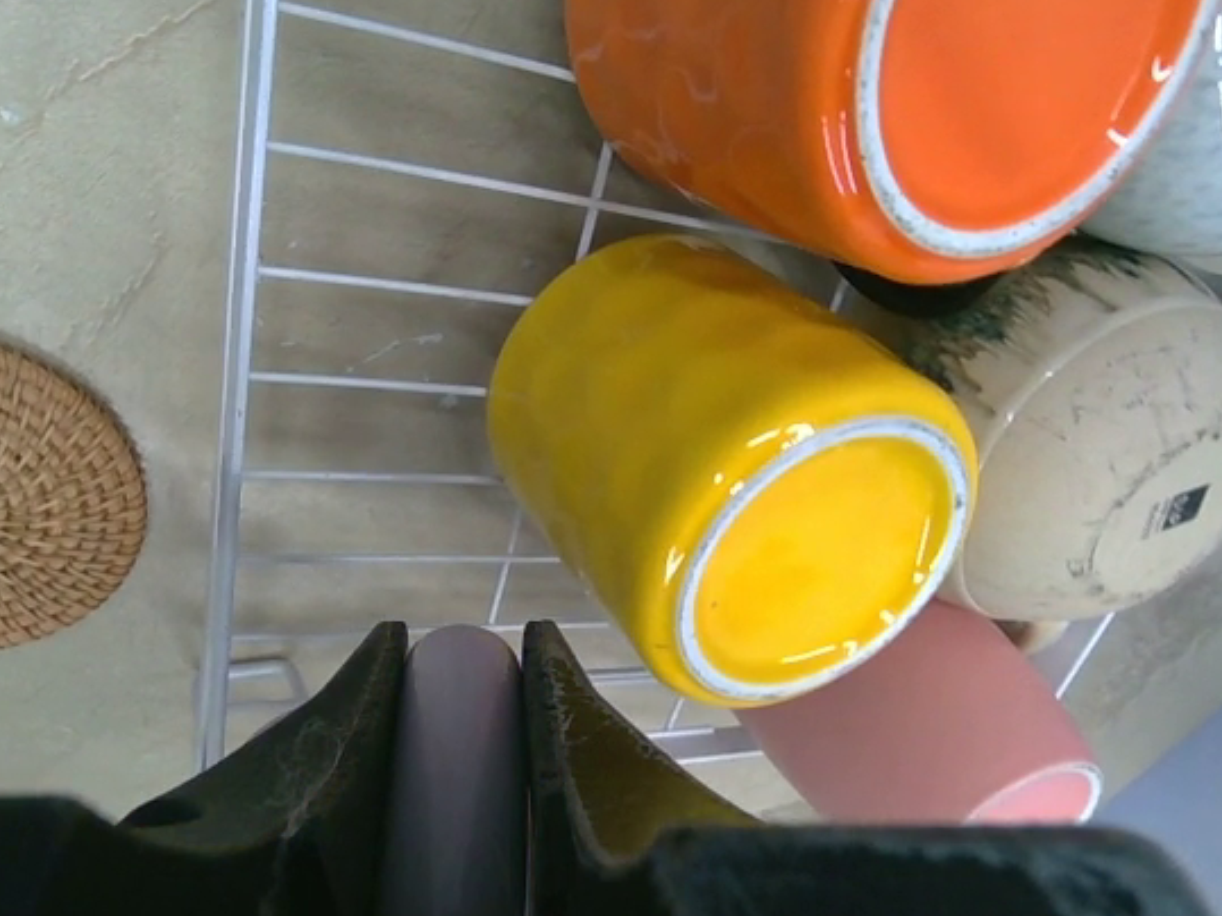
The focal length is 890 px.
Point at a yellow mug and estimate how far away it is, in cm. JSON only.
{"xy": [737, 465], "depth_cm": 15.7}
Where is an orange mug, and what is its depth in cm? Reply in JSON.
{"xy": [912, 107], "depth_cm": 13.1}
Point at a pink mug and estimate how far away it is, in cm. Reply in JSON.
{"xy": [944, 731], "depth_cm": 22.6}
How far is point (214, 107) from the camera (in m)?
0.214
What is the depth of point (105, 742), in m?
0.302
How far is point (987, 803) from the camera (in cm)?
21.7
